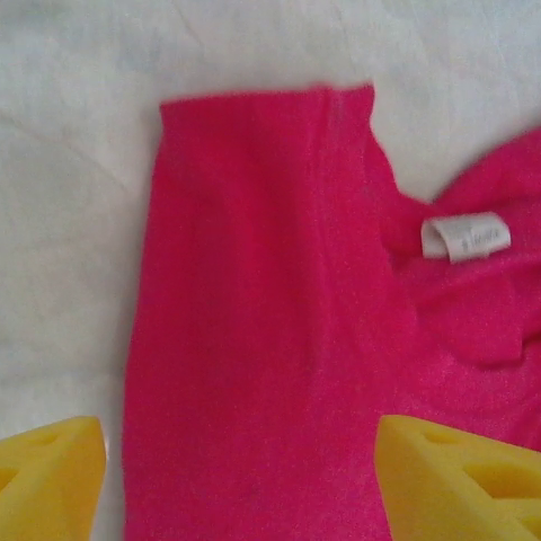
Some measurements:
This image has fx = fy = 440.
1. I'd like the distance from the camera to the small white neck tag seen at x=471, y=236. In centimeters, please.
About 18.3 cm
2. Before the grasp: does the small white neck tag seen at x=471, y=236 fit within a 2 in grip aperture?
Yes
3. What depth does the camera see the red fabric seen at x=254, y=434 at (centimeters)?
About 16.5 cm
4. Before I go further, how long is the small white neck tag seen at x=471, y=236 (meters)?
About 0.039 m
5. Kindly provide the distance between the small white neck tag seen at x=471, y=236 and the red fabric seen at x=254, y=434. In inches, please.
About 4.7 in
